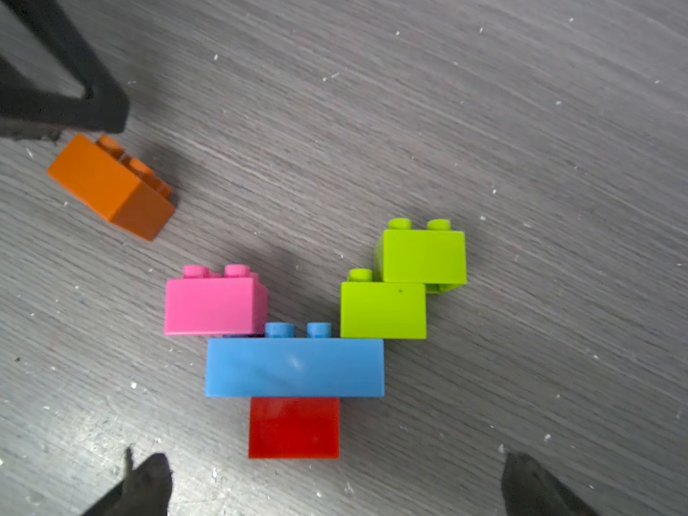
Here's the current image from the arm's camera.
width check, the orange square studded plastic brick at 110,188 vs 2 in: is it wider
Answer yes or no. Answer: no
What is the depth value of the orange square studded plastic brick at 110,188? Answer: Close to 12.7 cm.
